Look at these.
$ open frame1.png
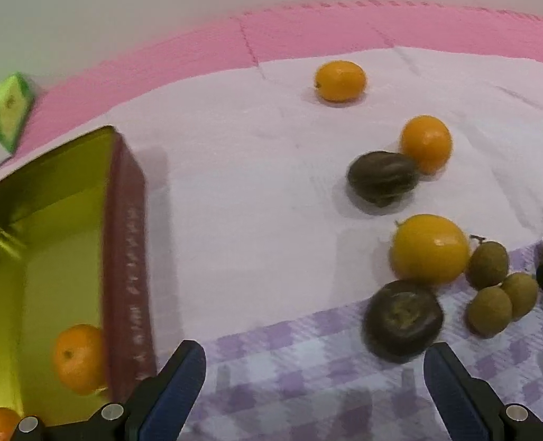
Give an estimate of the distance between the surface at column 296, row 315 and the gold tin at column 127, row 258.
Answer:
95mm
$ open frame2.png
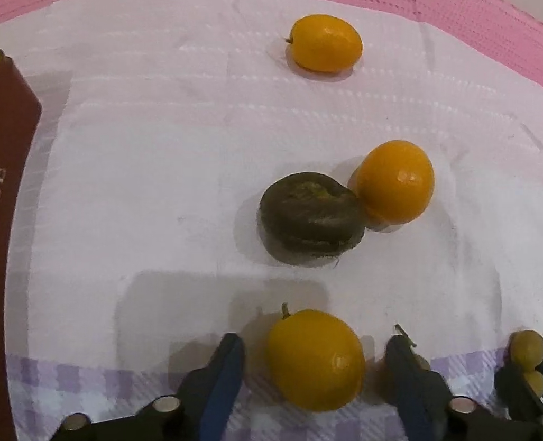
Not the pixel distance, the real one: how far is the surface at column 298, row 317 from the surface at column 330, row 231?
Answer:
34mm
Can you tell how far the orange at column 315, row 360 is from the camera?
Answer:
103mm
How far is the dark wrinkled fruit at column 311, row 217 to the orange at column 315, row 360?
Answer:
51mm
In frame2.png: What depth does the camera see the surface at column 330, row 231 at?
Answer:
119mm
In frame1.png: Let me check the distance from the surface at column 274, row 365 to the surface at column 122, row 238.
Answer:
103mm
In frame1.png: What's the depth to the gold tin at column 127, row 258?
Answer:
163mm
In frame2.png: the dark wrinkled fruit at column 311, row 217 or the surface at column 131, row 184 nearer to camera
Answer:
The dark wrinkled fruit at column 311, row 217
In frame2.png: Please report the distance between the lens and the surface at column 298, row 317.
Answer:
113mm
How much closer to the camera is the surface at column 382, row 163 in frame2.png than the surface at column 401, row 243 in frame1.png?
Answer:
21mm
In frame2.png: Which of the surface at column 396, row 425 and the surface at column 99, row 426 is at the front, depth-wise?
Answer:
The surface at column 99, row 426
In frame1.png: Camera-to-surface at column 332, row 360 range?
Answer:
146mm
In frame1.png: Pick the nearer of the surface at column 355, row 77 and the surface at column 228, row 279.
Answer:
The surface at column 228, row 279
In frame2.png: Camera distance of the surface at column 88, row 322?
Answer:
123mm
